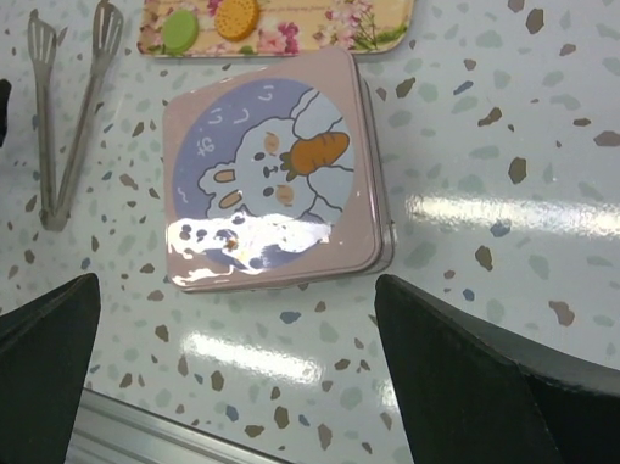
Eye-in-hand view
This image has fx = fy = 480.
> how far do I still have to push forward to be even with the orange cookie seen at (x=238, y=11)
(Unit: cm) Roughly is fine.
39
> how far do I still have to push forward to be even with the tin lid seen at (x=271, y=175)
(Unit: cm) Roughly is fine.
20
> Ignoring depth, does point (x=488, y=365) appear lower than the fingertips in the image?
yes
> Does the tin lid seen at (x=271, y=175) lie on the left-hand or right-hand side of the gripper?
right
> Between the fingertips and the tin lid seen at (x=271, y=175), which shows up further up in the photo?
the tin lid seen at (x=271, y=175)
